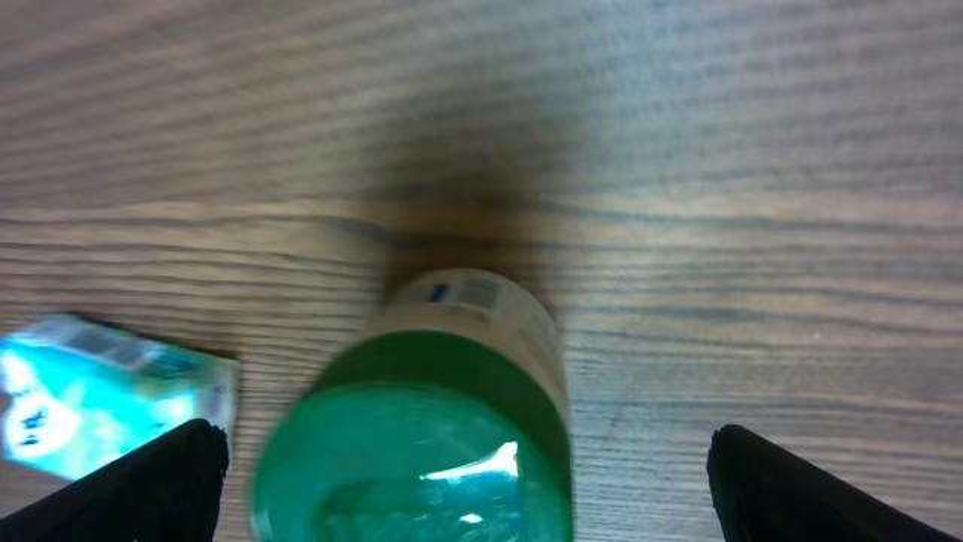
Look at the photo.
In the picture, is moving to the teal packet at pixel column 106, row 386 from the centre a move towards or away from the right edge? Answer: away from
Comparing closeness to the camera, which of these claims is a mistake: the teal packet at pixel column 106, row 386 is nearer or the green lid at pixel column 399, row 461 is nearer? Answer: the teal packet is nearer
